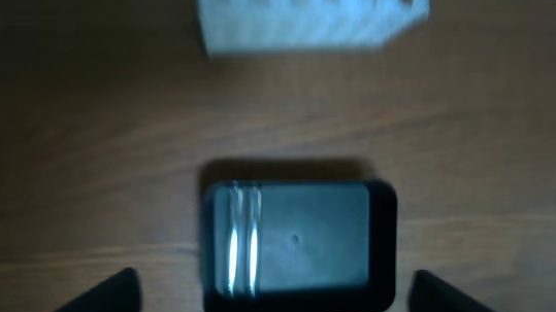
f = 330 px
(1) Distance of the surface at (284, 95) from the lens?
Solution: Approximately 35 cm
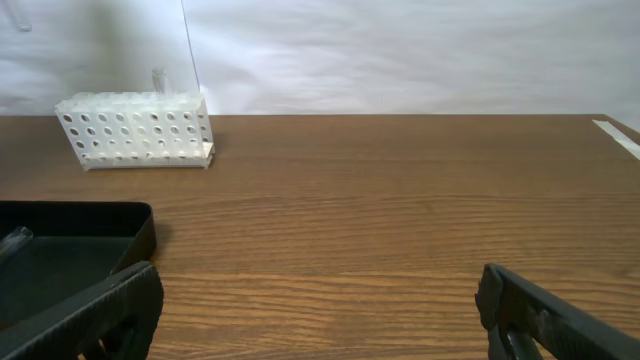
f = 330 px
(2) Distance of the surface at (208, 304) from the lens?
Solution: Approximately 28 cm
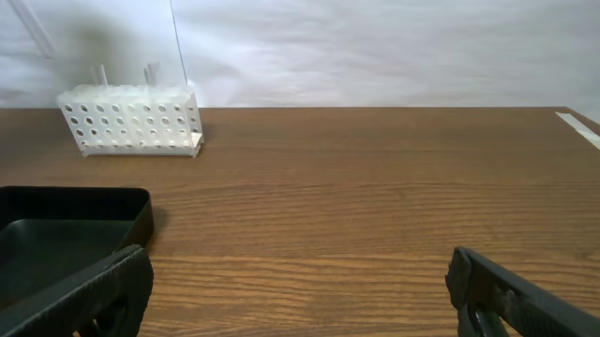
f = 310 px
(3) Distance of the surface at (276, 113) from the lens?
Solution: Approximately 59 cm
